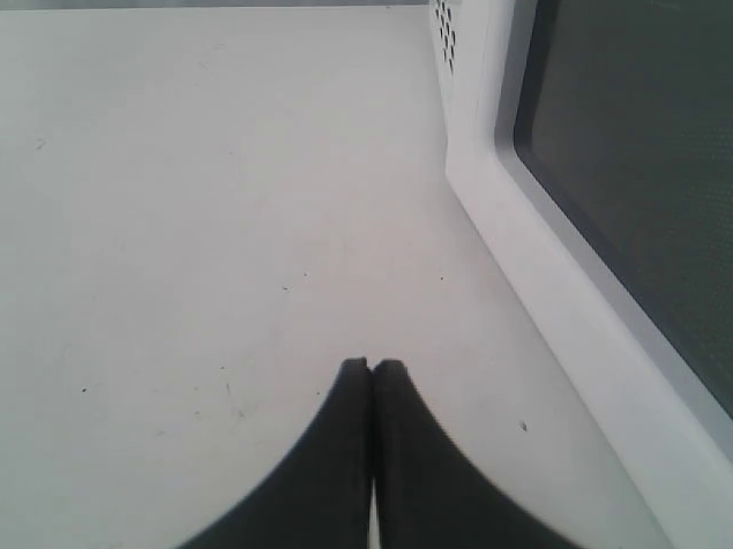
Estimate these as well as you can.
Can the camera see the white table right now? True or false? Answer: true
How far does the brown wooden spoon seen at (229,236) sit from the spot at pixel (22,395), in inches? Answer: brown wooden spoon not found
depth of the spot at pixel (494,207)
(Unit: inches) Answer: 12 in
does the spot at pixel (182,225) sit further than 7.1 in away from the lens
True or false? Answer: true
